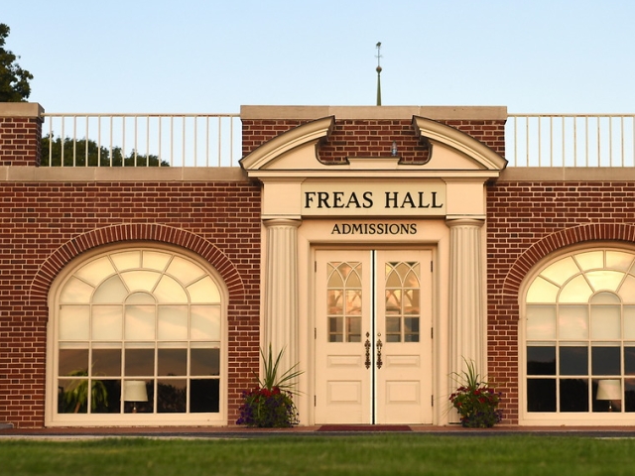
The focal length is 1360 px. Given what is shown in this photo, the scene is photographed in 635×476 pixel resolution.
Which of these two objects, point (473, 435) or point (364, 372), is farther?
point (364, 372)

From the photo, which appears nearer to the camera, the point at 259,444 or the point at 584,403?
the point at 259,444

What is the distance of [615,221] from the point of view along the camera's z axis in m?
17.7

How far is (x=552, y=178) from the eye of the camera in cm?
1775

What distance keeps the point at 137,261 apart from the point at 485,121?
4965mm

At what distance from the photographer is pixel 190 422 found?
57.9 feet

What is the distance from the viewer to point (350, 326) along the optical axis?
58.1 feet

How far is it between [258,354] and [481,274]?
3.06m

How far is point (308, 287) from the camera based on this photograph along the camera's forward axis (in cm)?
1770

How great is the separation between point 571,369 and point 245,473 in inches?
403

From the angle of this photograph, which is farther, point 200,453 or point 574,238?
point 574,238

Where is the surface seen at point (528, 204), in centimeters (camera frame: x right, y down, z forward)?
(276, -44, 1773)

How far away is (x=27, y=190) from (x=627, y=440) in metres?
9.54

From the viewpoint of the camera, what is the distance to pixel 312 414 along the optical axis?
17.6 m

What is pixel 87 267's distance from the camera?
18108 mm

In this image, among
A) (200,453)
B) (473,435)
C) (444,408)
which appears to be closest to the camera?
(200,453)

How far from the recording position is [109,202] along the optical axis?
17.9 meters

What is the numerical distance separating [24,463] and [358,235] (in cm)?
912

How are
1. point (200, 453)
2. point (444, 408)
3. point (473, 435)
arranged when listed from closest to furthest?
point (200, 453) < point (473, 435) < point (444, 408)

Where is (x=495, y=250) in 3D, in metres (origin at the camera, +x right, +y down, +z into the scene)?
(2.32, 0.16, 17.67)

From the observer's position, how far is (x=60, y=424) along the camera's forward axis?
17.9 metres

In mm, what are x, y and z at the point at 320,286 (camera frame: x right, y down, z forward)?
(46, 629, 17822)

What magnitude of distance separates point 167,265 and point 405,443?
7869mm
